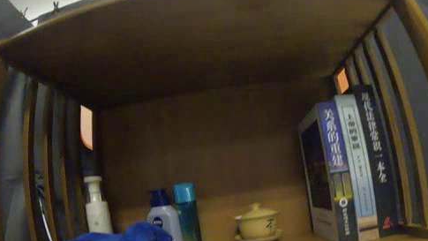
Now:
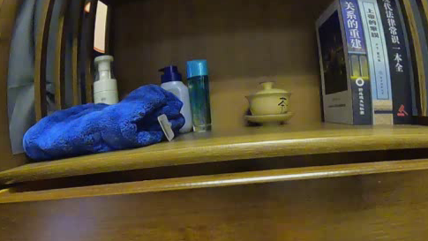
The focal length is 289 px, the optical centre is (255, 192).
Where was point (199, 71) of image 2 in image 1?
[187, 197]
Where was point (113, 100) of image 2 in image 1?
[106, 227]
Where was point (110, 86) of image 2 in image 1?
[102, 209]
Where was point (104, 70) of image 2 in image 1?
[94, 191]
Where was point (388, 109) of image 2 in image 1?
[373, 224]
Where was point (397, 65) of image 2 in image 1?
[380, 175]
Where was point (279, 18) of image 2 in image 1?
[261, 125]
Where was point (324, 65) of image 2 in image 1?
[309, 176]
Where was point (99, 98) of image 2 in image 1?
[92, 222]
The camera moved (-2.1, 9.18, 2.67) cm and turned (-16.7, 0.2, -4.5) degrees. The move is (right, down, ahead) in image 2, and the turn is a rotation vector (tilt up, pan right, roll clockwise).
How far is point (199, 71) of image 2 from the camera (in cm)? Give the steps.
In image 1: (187, 197)
Lens distortion: too large to triangulate
Depth ≈ 46.5 cm
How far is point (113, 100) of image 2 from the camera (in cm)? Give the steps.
In image 1: (106, 227)
Lens distortion: too large to triangulate
Depth ≈ 46.0 cm
